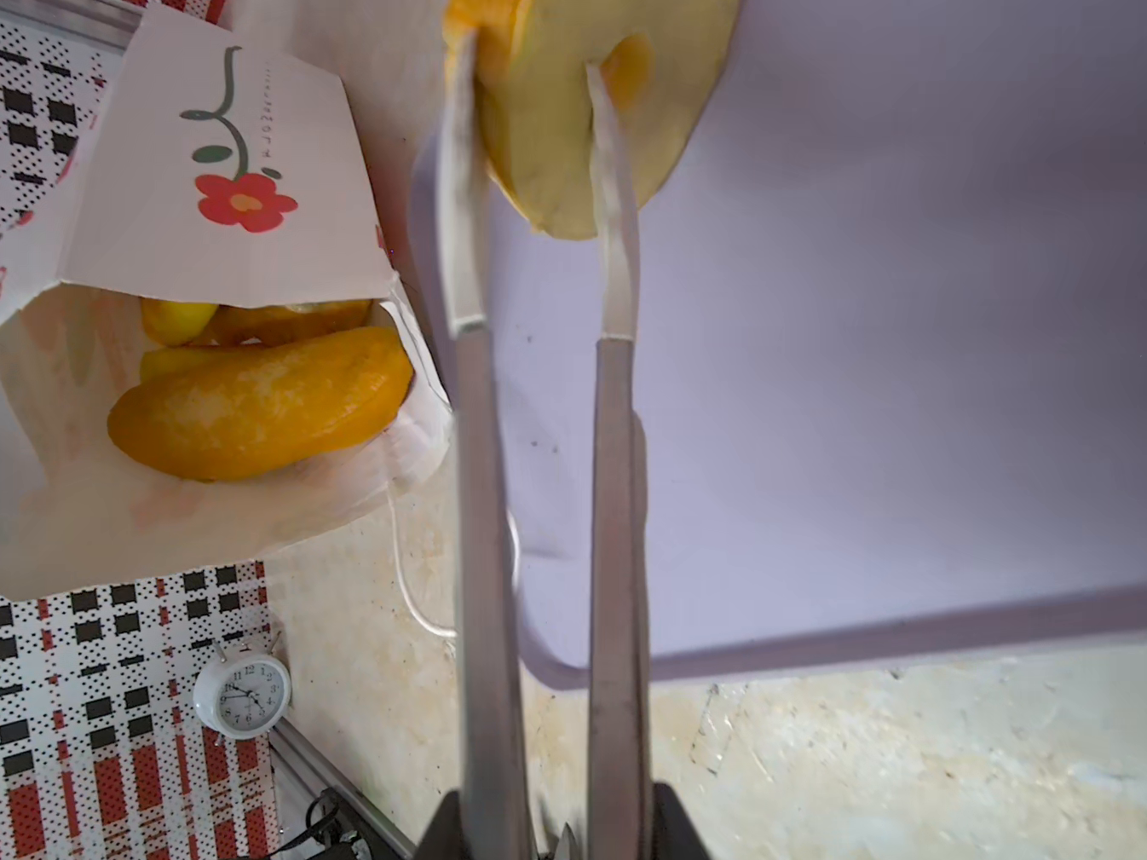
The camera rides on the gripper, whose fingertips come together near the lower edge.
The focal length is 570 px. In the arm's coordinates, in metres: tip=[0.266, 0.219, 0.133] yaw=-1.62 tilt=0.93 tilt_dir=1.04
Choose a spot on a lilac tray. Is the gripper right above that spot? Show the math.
Lilac tray: at (994, 398)
Going straight down, the gripper lands at: (845, 655)
Offset right in the image ≈ 0.033 m
Offset up in the image ≈ 0.069 m
Image right, in the arm's axes = (cos(yaw), sin(yaw)) = (cos(-1.62), sin(-1.62)) = (-0.049, -0.999)
Image up, in the arm's axes = (-sin(yaw), cos(yaw)) = (0.999, -0.049)
Move = offset right · image right + offset up · image up = 0.033 · (-0.049, -0.999) + 0.069 · (0.999, -0.049) = (0.067, -0.036) m
Goal = tip + move = (0.266, 0.219) + (0.067, -0.036) = (0.333, 0.183) m
Length of the move = √(0.067² + (-0.036)²) = 0.076 m
Lined up (within 0.02 m)? 0.076 ≥ 0.02, so no
